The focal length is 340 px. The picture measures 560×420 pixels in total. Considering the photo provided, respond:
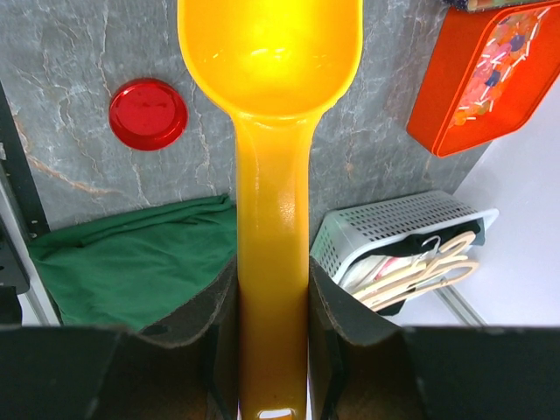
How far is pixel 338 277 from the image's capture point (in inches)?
18.83

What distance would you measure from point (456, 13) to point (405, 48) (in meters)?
0.059

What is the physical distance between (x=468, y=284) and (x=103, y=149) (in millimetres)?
745

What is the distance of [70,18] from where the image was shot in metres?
0.230

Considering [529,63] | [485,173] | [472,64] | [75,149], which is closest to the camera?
[75,149]

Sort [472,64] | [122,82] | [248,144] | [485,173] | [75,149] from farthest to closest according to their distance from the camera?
[485,173] → [472,64] → [75,149] → [122,82] → [248,144]

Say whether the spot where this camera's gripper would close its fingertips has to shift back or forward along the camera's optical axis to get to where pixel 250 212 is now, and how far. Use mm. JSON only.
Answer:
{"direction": "back", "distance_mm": 45}

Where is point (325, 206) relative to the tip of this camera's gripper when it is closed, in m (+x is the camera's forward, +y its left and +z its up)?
(0.381, -0.075, 0.028)

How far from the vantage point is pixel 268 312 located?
10.4 cm

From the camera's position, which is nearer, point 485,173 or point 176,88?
point 176,88

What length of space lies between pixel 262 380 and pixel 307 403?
2.0 centimetres

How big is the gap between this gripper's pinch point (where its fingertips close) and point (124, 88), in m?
0.210

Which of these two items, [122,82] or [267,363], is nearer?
[267,363]

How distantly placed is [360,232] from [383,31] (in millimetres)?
253

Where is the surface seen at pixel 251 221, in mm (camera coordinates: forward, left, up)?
(104, 8, -3)

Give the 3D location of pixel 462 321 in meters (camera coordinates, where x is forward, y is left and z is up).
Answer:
(0.731, -0.396, -0.238)

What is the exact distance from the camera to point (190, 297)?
49.2 centimetres

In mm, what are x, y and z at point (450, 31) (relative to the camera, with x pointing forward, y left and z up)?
(372, -189, 198)

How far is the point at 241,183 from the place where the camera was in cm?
10.5

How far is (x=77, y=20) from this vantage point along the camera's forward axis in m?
0.232

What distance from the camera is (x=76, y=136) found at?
0.287 m

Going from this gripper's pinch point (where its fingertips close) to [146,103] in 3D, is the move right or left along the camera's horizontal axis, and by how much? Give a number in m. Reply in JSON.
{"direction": "left", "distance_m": 0.110}

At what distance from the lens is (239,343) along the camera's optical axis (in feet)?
0.341

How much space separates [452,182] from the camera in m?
0.671

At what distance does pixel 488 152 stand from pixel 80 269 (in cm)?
69.9

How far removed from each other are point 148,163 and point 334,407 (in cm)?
31.4

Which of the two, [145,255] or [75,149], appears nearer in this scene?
[75,149]
